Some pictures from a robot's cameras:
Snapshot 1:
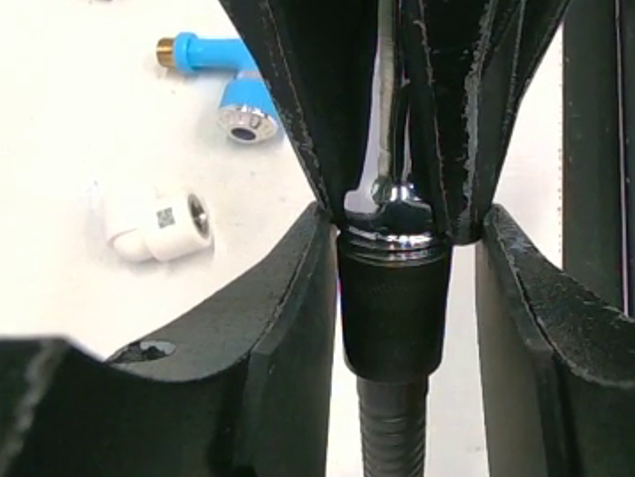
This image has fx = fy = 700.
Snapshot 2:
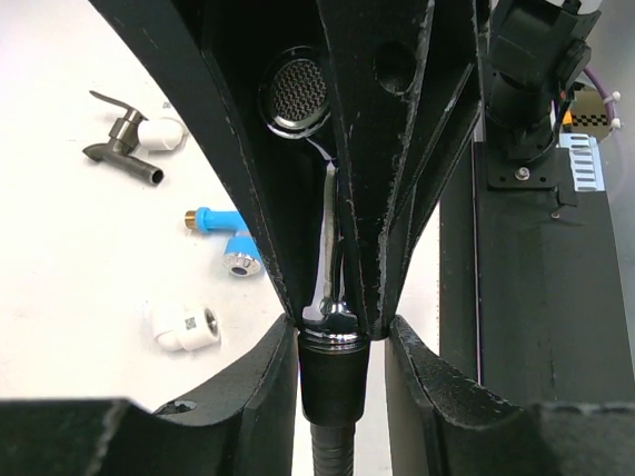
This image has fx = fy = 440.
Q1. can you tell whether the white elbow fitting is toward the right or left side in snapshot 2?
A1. left

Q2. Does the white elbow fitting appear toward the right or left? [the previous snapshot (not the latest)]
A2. left

